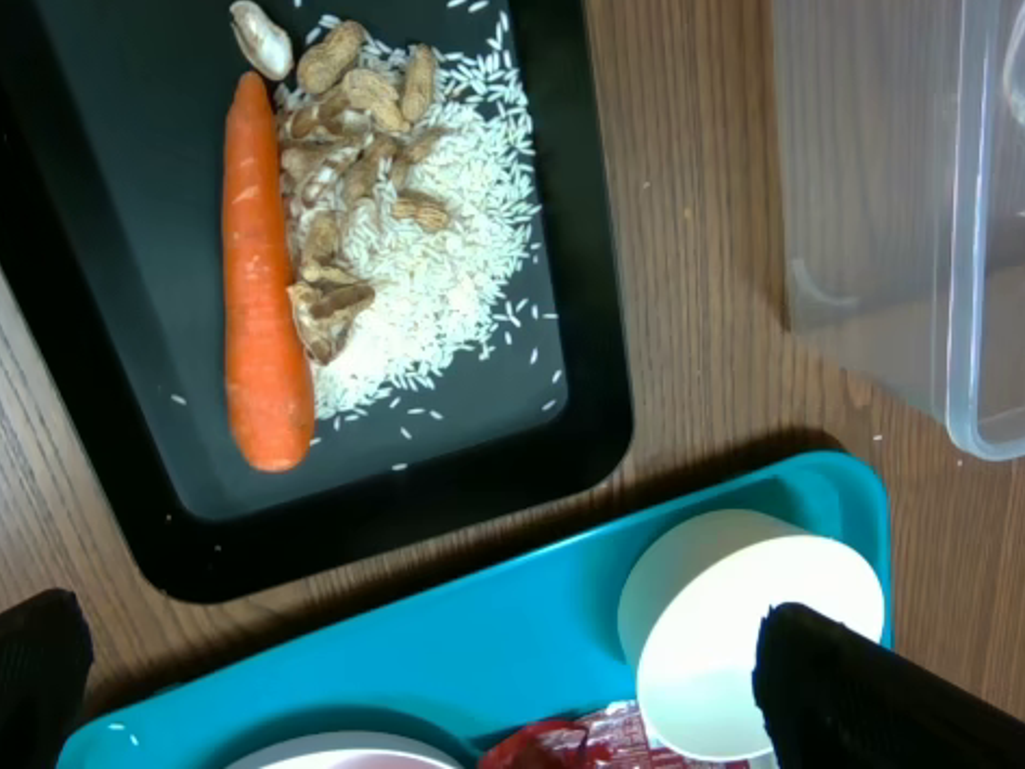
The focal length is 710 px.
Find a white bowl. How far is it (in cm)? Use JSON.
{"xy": [737, 564], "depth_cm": 29.4}
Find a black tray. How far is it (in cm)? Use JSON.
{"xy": [72, 76], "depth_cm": 22.4}
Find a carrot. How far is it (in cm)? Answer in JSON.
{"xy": [265, 358], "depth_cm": 24.1}
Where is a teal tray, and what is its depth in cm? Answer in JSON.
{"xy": [488, 657], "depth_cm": 34.2}
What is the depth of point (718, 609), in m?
0.301
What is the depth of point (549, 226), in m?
0.271
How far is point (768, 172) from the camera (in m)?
0.286
